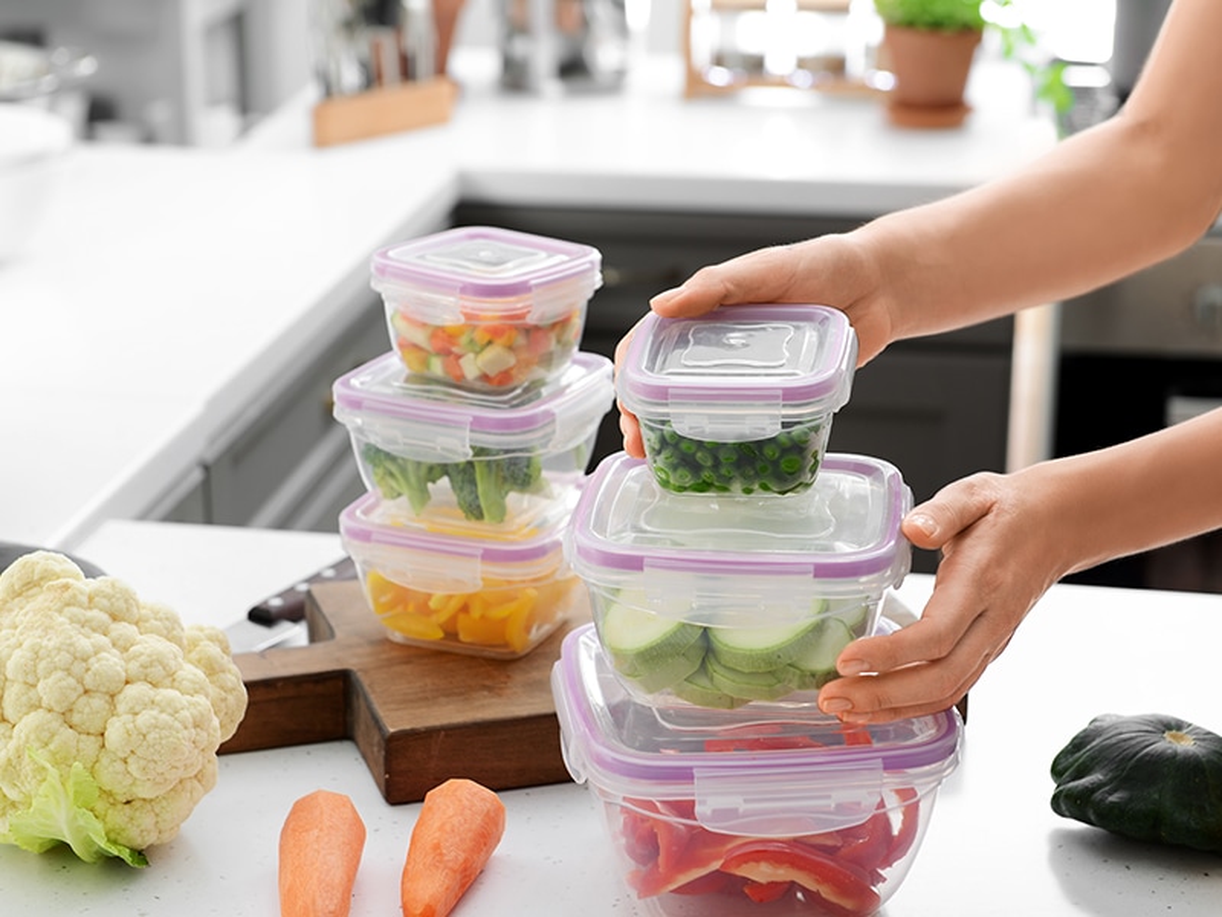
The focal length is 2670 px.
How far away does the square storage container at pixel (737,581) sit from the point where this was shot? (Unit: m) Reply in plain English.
I'd say 1.16 metres.
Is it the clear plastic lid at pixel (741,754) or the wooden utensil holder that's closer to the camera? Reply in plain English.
It's the clear plastic lid.
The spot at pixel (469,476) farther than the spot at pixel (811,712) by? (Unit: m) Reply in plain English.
0.20 metres, approximately.
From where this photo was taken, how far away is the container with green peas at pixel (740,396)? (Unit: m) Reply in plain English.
Its depth is about 1.17 metres.
